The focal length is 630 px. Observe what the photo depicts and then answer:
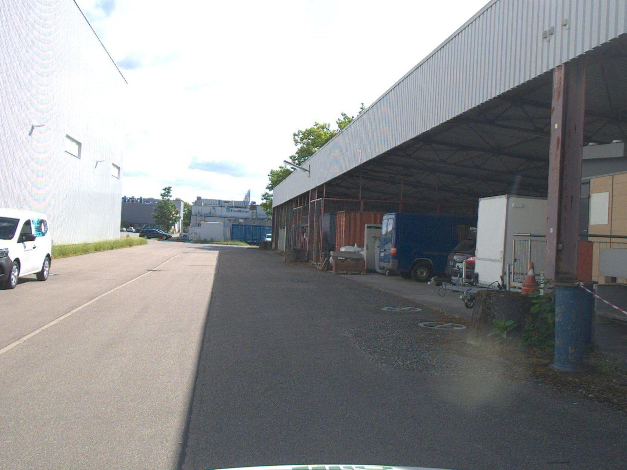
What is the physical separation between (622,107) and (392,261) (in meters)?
8.39

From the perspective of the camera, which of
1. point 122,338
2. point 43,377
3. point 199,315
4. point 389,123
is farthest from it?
point 389,123

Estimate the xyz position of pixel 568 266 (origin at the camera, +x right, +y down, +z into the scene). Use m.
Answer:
(3.70, 0.43, 9.22)

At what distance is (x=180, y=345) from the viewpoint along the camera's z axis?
8668 mm

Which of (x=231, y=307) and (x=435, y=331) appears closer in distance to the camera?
(x=435, y=331)

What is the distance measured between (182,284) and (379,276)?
332 inches

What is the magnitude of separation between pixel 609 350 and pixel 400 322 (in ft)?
12.5

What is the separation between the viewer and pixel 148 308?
1266 centimetres

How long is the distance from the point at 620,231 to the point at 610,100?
6632 mm

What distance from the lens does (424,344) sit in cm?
894

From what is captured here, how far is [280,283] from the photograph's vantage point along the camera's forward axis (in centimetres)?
1965

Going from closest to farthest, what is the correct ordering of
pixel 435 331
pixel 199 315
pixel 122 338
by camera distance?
pixel 122 338 < pixel 435 331 < pixel 199 315

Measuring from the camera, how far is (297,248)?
1709 inches

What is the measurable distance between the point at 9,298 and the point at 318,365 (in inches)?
344

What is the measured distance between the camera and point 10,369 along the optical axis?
713 centimetres

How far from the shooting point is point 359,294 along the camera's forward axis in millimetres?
16661

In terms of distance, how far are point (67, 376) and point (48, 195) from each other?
99.9ft

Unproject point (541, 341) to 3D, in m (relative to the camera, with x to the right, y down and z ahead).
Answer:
(3.03, 1.36, 8.46)

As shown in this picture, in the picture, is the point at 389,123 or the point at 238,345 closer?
the point at 238,345

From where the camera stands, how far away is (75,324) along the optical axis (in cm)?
1046

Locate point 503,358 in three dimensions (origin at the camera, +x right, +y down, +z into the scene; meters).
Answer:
(2.39, 1.48, 8.01)

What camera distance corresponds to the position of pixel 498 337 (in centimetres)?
866
